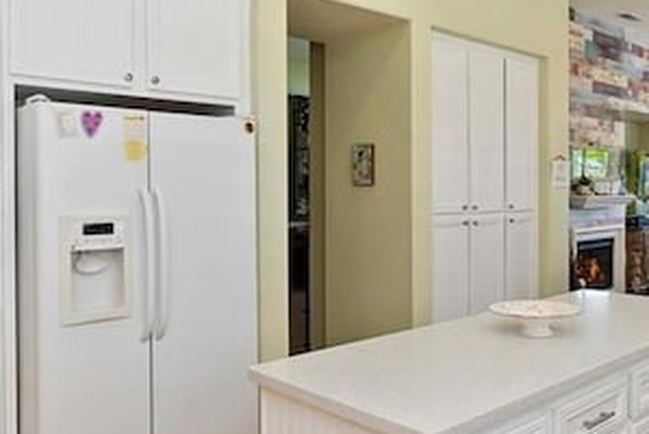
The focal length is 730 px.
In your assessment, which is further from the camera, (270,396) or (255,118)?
(255,118)

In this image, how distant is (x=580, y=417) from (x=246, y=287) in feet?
5.02

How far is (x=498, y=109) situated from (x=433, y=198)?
2.76 ft

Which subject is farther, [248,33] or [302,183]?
[302,183]

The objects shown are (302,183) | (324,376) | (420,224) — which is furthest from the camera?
(302,183)

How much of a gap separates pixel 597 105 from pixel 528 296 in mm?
2832

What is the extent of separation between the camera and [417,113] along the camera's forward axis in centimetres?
376

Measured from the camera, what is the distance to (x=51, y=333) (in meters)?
2.57

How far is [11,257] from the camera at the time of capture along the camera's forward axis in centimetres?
260

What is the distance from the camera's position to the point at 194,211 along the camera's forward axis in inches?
114

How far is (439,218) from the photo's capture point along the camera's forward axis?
3.92 meters

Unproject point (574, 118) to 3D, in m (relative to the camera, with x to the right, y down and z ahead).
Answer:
(2.19, -0.86, 6.20)

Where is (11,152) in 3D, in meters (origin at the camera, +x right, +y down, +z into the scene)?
(-1.05, -0.22, 2.59)

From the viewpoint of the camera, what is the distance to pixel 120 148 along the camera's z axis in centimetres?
268

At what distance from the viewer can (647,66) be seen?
285 inches

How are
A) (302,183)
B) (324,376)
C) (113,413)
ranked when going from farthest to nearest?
(302,183) > (113,413) > (324,376)

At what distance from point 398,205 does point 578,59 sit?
3.29 m

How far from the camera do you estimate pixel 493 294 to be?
429 cm

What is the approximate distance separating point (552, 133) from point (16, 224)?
10.8 ft

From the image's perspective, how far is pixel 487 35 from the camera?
412 cm

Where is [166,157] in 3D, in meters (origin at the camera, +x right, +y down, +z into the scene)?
(-0.58, -0.23, 2.80)

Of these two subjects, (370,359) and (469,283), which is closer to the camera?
(370,359)

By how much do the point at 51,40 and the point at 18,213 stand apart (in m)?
0.61
